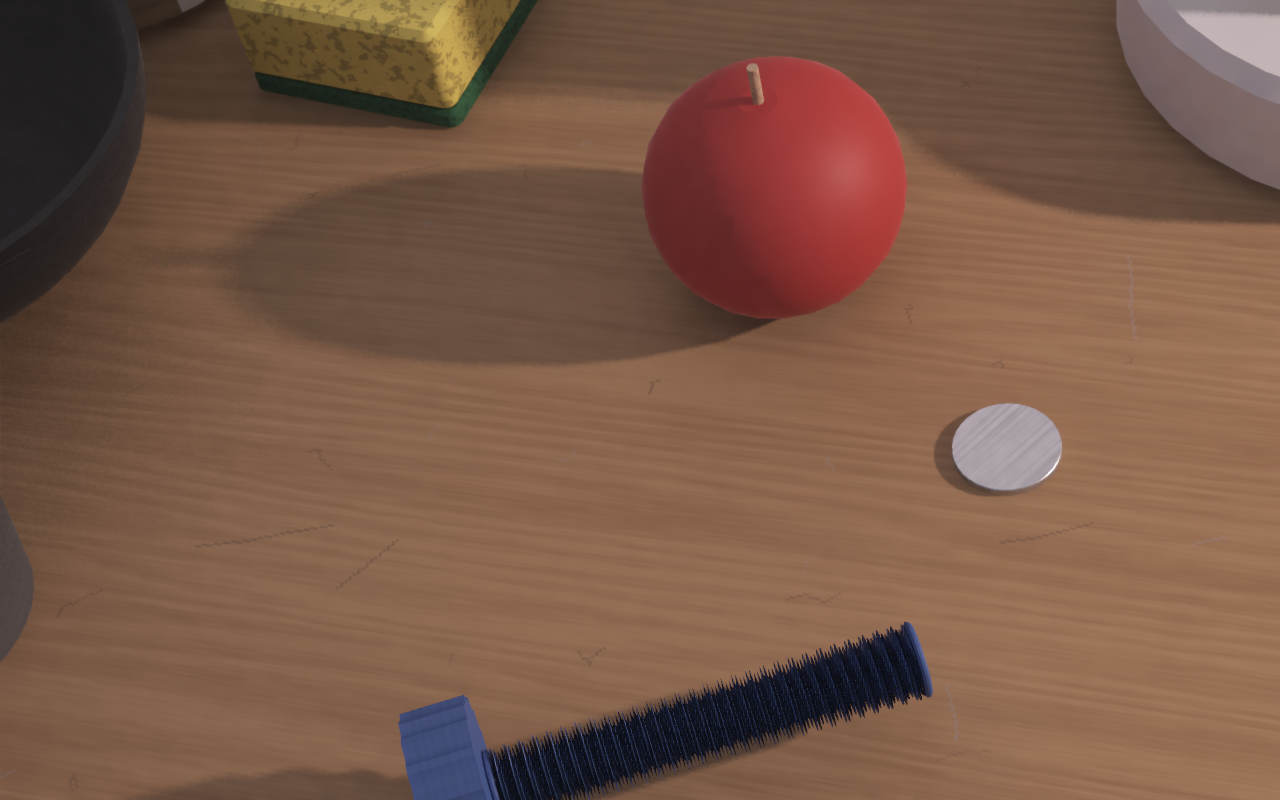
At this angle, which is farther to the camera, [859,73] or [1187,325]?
[859,73]

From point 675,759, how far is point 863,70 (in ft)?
0.69

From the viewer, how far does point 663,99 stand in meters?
0.61

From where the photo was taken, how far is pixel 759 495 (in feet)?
1.73

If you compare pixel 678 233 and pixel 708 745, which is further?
pixel 678 233

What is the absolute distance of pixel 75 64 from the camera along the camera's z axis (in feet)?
2.05

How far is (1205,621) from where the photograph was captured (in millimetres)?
490

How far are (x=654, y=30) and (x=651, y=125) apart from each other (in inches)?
1.36

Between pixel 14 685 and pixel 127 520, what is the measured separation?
0.153 feet

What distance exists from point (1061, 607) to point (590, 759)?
0.10m

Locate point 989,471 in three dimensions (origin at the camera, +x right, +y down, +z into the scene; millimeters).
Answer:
(75, 15, 519)

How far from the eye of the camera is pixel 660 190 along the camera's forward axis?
532 millimetres

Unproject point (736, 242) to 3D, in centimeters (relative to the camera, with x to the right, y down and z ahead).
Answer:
(2.1, -3.4, 52.2)

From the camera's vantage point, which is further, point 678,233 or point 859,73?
point 859,73

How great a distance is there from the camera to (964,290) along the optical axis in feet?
1.82

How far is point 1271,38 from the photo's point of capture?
53.9cm

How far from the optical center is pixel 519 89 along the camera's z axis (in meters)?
0.62
